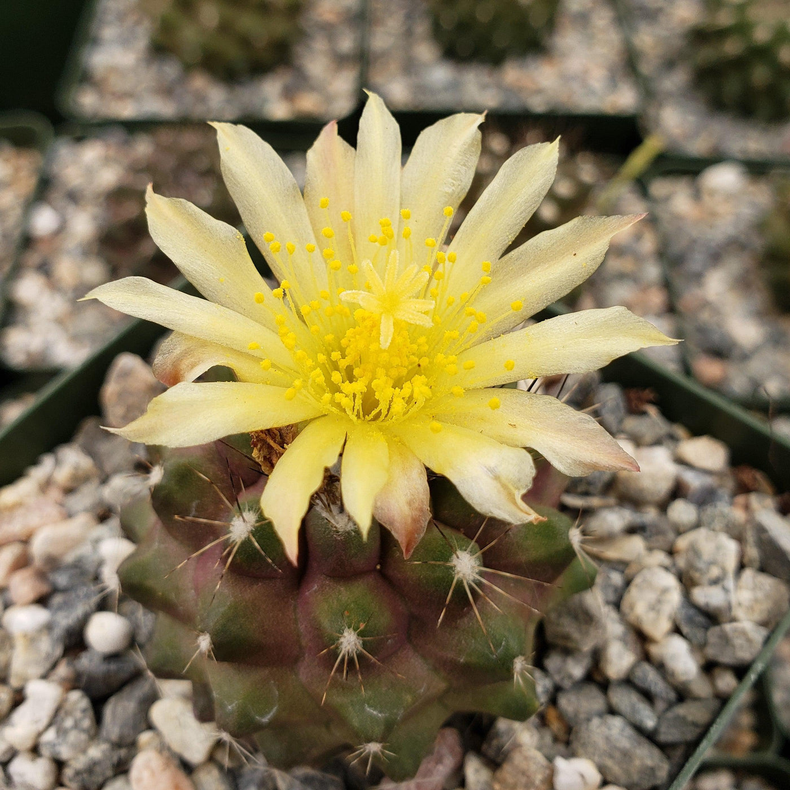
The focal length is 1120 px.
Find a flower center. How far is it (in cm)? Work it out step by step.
Position in the image: (379, 325)
Edges: (251, 342), (521, 306)
Apparent size = sqrt((521 - 251)^2 + (342 - 306)^2) = 272 px
True size ≈ 2.3 cm
Distance = focal length * true size / apparent size = 1120 * 2.3 / 272 = 9.5 cm
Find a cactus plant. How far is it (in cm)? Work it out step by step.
Position in the image: (375, 426)
Edges: (318, 753), (380, 99)
Apparent size = sqrt((380 - 318)^2 + (753 - 99)^2) = 657 px
True size ≈ 5.4 cm
Distance = focal length * true size / apparent size = 1120 * 5.4 / 657 = 9.2 cm
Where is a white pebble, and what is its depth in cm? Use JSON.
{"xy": [108, 633], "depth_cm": 11.3}
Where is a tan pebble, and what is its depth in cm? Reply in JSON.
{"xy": [60, 539], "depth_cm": 12.2}
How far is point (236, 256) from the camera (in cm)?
9.3
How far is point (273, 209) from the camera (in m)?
0.095
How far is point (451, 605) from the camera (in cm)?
9.1
